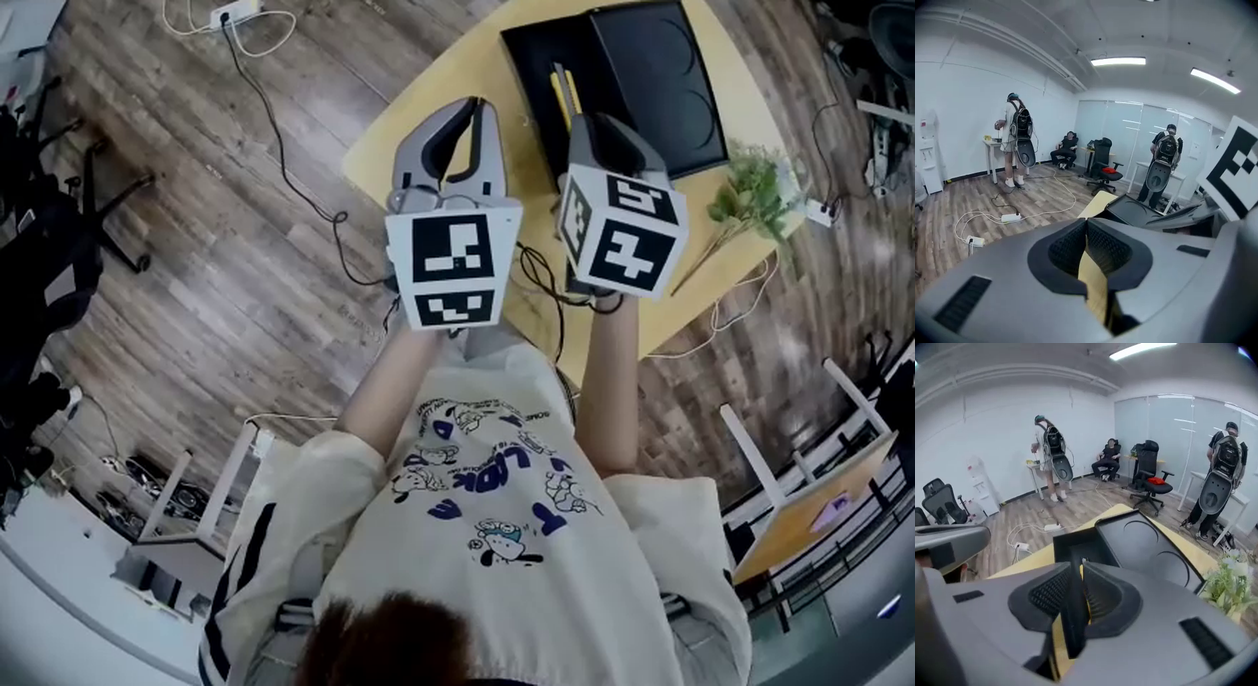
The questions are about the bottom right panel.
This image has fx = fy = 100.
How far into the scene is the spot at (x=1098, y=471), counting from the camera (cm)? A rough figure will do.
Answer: 274 cm
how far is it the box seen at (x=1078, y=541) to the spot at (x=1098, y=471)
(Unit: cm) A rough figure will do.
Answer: 282 cm
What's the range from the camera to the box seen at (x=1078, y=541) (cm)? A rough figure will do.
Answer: 26 cm
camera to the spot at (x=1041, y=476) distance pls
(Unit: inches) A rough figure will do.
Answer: 89 in
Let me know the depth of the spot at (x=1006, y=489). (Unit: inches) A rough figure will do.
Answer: 73 in
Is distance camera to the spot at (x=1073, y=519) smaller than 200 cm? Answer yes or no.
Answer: Yes
